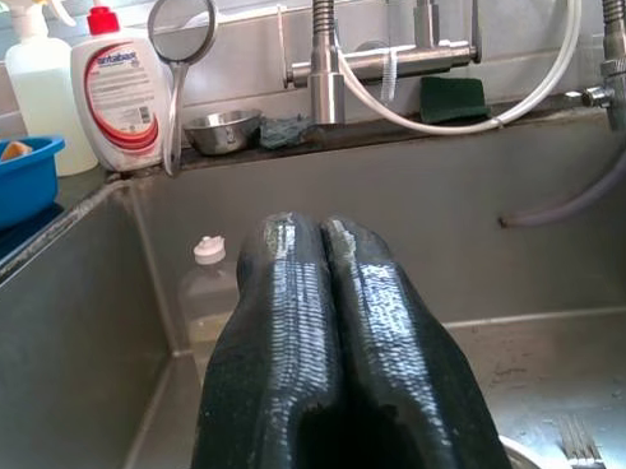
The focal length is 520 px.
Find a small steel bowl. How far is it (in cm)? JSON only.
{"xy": [232, 130], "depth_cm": 52.0}
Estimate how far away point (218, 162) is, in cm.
52.1
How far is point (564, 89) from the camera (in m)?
0.52
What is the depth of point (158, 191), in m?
0.53
